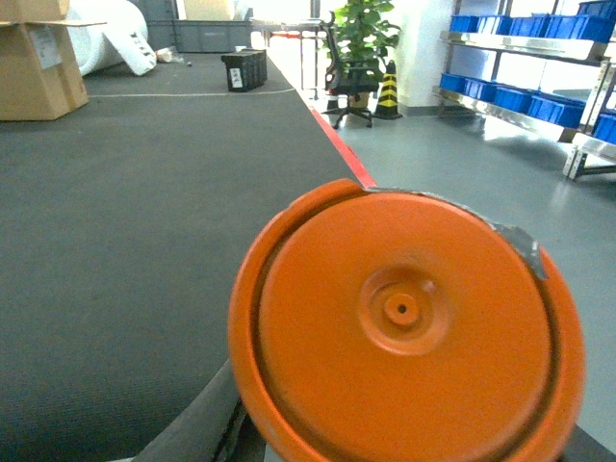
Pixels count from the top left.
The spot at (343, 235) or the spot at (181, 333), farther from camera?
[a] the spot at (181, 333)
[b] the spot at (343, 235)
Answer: a
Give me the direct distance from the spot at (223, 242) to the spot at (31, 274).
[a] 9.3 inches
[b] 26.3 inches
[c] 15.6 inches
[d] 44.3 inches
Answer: a
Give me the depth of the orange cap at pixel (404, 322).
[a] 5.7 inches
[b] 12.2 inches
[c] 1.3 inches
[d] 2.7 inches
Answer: d
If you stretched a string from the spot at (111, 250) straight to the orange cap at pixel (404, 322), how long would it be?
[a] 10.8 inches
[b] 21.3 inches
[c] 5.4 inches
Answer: b
